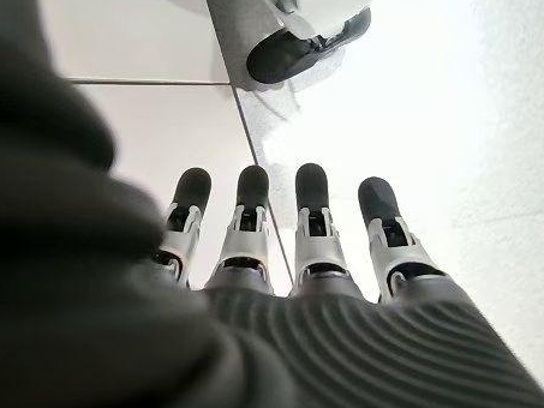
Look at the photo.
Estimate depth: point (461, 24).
49.8 centimeters from the camera.
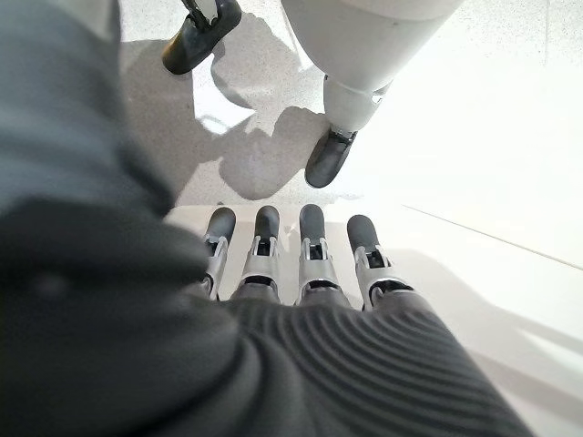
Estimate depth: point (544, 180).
52.8 centimeters from the camera.
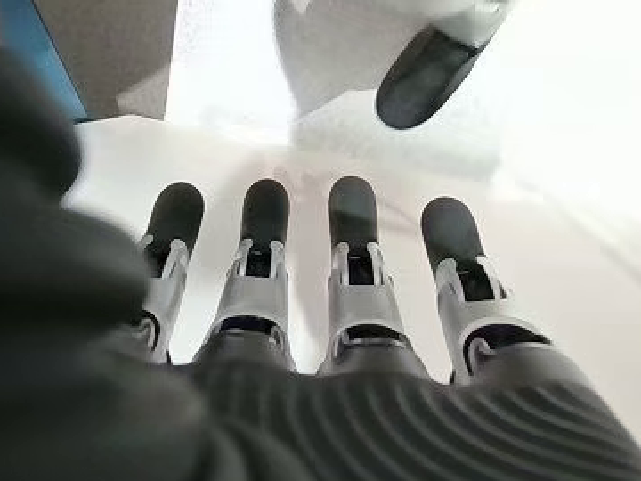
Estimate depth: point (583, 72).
54.9 centimeters from the camera.
